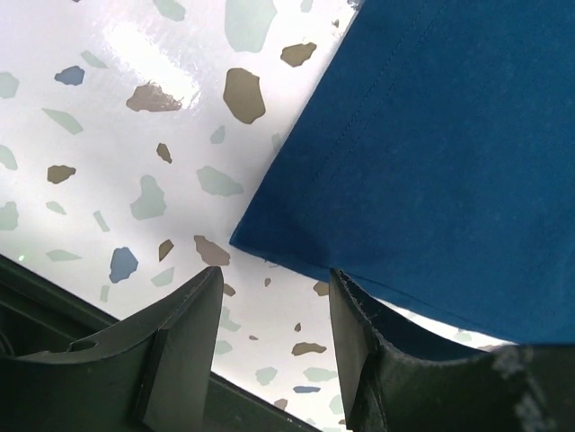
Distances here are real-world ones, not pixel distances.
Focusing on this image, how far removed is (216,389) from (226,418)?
0.026m

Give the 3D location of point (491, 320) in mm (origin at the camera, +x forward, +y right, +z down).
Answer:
(195, 111, 57)

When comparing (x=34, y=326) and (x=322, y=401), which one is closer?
(x=34, y=326)

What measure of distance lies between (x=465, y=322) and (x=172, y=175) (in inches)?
6.81

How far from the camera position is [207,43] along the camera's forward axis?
5.09 inches

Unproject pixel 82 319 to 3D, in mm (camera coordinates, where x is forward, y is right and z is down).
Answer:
(179, -109, 52)

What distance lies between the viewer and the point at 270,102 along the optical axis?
0.458 feet

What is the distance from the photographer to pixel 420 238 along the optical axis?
0.555ft

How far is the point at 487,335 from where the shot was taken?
0.199 metres

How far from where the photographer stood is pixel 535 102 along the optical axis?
144mm

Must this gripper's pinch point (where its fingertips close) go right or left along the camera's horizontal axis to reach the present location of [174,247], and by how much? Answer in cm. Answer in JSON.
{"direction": "left", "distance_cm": 4.8}

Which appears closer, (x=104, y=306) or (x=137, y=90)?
(x=137, y=90)

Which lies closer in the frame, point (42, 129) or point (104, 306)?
point (42, 129)

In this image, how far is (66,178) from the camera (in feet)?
0.484

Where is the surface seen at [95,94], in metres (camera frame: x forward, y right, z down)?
(0.134, -0.077, -0.048)

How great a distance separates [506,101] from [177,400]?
0.528 ft

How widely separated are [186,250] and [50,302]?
7.6cm

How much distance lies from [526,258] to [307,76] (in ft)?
0.467

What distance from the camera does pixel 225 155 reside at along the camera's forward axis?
148 millimetres

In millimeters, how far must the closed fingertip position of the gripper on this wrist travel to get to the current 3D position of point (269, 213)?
29

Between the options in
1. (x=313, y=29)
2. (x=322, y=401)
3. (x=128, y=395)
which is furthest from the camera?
(x=322, y=401)

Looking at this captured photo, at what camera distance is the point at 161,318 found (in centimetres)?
9.2

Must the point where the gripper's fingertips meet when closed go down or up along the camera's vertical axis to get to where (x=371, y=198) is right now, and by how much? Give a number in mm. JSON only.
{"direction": "up", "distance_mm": 34}

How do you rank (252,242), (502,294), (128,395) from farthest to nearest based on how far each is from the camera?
(502,294) > (252,242) > (128,395)

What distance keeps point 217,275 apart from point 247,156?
0.051m

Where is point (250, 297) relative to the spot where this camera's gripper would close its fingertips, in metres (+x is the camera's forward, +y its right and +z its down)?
(0.032, -0.014, 0.016)

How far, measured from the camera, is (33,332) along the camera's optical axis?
0.172 metres
